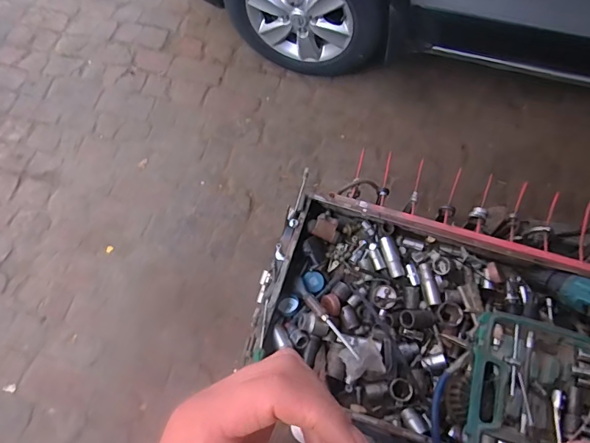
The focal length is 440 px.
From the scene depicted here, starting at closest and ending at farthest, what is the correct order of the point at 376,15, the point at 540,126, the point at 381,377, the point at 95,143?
the point at 381,377
the point at 376,15
the point at 540,126
the point at 95,143

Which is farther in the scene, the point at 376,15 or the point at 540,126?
the point at 540,126

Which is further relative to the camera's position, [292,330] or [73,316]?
[73,316]

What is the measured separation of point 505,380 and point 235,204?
3.665 ft

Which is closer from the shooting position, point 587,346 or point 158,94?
point 587,346

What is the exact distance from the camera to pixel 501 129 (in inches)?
62.84

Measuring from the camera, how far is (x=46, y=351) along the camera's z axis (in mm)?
1419

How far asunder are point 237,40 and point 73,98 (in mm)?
730

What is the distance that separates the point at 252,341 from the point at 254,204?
911 mm

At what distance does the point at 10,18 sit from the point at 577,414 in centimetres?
250.5

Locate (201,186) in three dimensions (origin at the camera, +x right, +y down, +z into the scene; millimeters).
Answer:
(-345, -130, 1615)

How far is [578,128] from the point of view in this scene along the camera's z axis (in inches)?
57.02

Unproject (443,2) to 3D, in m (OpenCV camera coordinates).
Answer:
(0.445, -0.653, 1.300)

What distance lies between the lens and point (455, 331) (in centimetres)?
71.9

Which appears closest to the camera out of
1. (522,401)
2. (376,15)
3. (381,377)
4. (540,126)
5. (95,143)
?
(522,401)

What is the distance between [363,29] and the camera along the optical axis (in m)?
1.458

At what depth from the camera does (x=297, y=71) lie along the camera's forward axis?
1758mm

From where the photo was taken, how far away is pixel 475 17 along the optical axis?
133.3 centimetres

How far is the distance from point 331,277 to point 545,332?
348 millimetres

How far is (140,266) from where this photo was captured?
4.954 feet

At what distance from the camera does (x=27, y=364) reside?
1.402 metres

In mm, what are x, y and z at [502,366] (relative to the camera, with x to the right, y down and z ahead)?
(310, 216, 649)

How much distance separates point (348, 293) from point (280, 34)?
119.2 centimetres
